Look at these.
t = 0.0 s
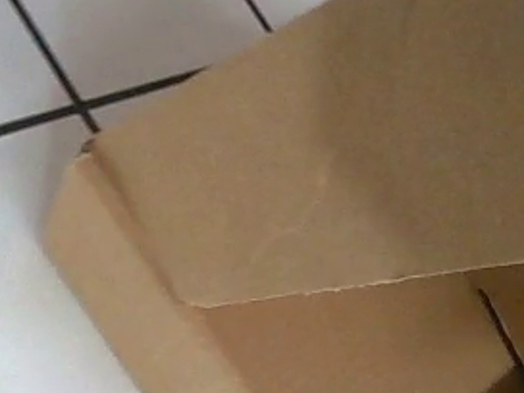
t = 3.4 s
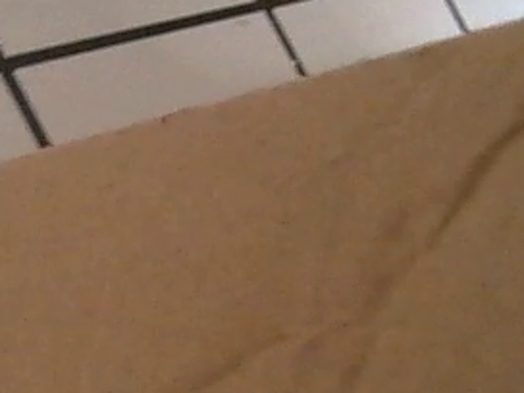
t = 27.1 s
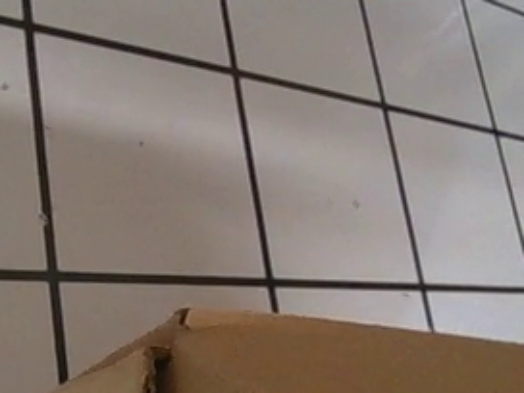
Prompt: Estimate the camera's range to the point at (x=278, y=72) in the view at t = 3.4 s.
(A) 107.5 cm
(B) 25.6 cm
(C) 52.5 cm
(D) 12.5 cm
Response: B

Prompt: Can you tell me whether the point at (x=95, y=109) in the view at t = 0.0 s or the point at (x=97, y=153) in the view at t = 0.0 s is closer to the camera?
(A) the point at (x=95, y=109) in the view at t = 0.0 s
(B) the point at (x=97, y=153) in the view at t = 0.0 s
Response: B

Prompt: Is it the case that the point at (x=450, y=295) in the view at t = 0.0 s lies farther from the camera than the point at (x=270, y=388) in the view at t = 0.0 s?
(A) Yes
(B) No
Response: A

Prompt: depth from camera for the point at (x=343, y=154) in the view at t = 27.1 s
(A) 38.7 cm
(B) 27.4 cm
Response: A

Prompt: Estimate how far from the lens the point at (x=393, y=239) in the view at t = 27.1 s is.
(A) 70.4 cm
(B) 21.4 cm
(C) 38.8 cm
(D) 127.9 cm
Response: C

